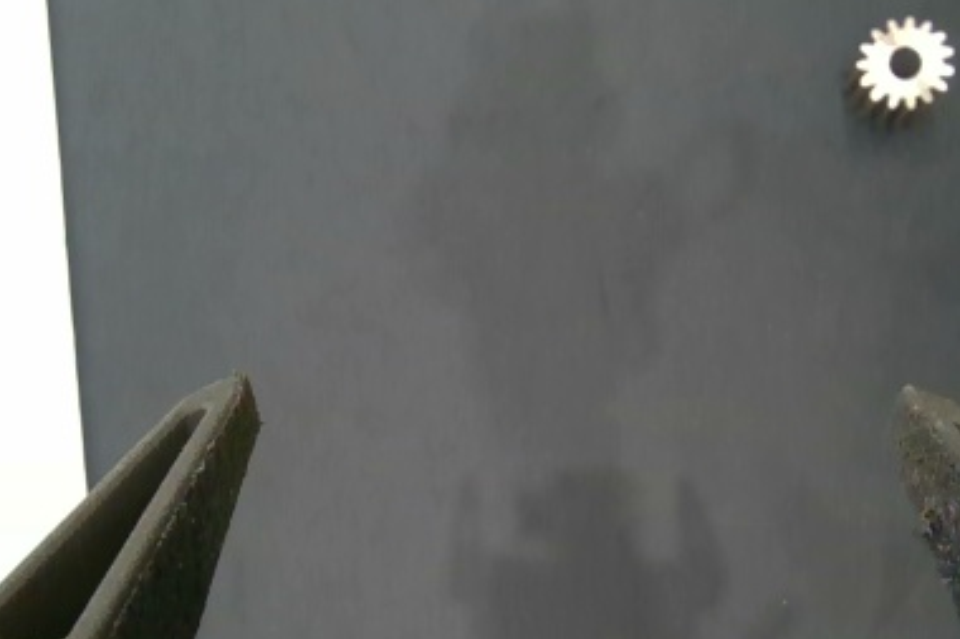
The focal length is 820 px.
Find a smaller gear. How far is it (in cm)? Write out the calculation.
Pixel: (900, 69)
Endpoints: (855, 66), (951, 66)
Apparent span = 951 - 855 = 96 px
True span ≈ 4.2 cm
Depth = focal length * true span / apparent span = 820 * 4.2 / 96 = 35.9 cm
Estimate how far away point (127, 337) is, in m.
0.436
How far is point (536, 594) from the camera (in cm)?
41.5
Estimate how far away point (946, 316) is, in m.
0.396
